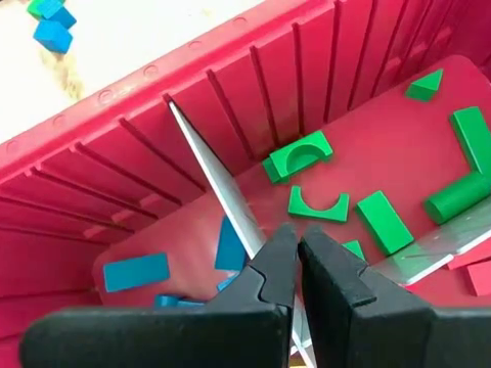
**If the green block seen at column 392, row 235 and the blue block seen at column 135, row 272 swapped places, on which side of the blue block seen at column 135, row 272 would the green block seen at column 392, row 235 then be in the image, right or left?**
Left.

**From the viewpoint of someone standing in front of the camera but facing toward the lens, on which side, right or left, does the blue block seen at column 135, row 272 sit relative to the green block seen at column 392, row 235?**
Right.

